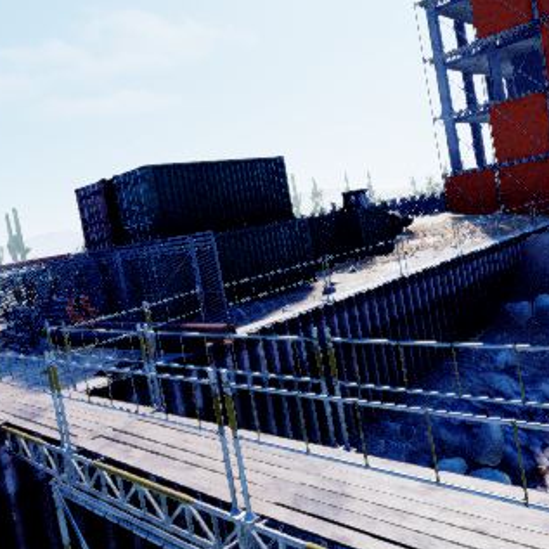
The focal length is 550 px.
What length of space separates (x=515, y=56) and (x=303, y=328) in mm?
32253

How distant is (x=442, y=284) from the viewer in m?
20.8

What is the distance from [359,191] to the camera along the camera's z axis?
31.7 m

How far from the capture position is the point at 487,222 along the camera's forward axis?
31.5 m

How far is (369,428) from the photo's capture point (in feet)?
56.4

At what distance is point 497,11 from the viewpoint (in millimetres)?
32051

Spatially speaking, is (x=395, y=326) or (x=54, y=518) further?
(x=395, y=326)

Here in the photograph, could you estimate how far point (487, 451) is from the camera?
632 inches

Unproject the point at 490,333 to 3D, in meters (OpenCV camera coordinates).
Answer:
(9.02, 2.38, 22.28)

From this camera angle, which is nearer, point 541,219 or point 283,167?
point 283,167

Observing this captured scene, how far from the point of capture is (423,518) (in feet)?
15.6

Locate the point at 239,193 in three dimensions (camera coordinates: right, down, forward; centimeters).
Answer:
(-119, -313, 2086)

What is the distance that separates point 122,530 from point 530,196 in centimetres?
3013

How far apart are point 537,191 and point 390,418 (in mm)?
21899

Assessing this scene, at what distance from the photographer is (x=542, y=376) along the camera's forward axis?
19440 mm

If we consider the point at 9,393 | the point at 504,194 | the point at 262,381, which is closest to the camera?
the point at 9,393

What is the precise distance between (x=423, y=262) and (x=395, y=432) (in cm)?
788

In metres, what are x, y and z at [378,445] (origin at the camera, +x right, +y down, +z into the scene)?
(3.16, 5.00, 16.58)

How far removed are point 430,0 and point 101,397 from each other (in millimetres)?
35216

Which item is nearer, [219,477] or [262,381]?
[219,477]

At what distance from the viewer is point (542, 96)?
31.2 meters

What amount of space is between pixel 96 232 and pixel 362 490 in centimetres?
1857

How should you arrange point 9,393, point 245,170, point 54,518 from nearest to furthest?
1. point 54,518
2. point 9,393
3. point 245,170
